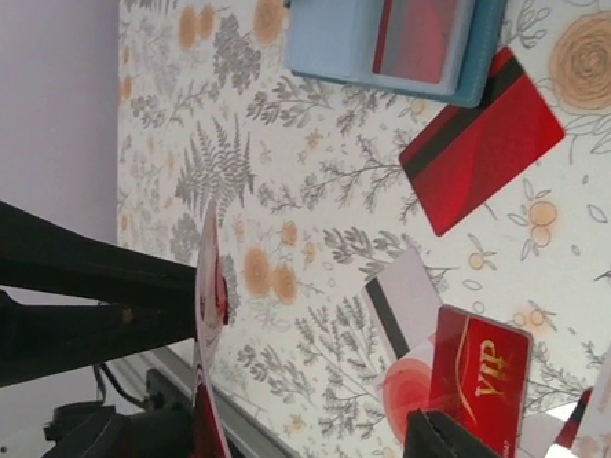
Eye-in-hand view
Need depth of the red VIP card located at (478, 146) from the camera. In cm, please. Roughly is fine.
29 cm

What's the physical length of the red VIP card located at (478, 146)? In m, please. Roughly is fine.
0.08 m

